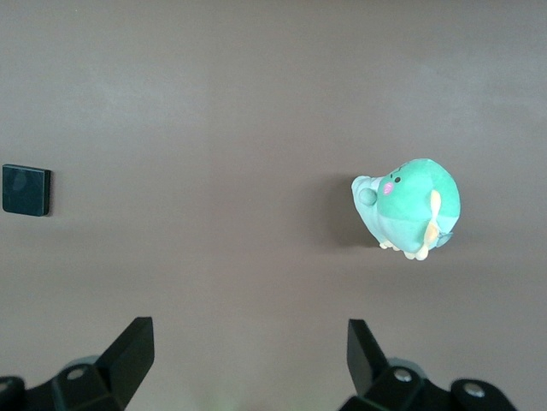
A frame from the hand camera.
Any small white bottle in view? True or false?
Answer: false
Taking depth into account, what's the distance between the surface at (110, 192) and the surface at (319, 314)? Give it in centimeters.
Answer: 44.2
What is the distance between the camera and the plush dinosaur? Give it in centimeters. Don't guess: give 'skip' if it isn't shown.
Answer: 41.5
